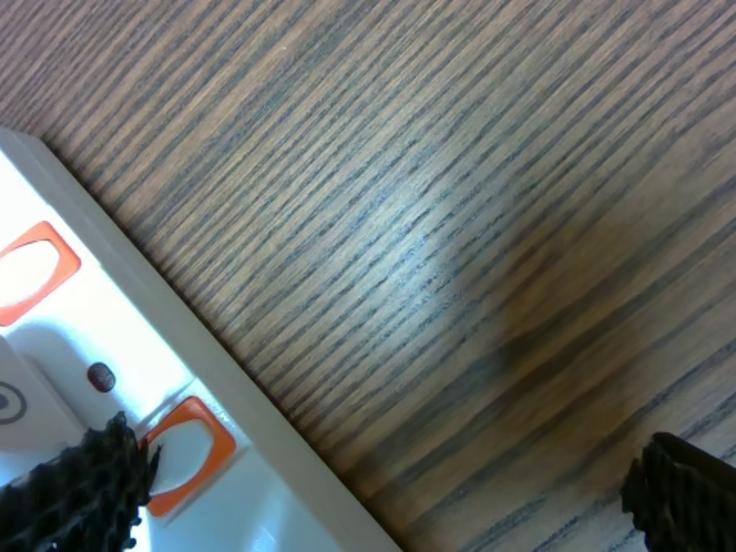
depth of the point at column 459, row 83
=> Approx. 11.6 cm
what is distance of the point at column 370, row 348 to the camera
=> Approx. 12.3 cm
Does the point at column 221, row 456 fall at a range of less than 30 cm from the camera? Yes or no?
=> Yes
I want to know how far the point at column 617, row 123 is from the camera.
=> Approx. 10.6 cm
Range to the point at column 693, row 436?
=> Approx. 10.4 cm
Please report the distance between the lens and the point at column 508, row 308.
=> Approx. 11.4 cm
